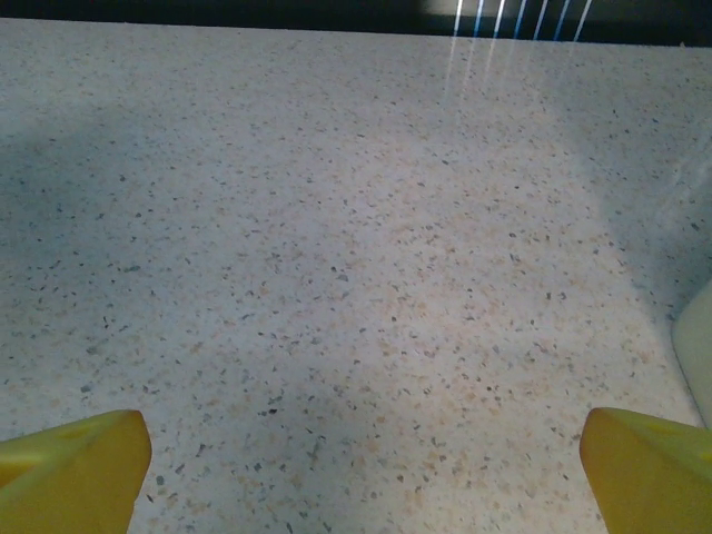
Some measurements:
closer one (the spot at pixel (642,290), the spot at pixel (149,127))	The spot at pixel (642,290).
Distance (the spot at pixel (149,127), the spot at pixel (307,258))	161 mm.
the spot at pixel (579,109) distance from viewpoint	302 mm.
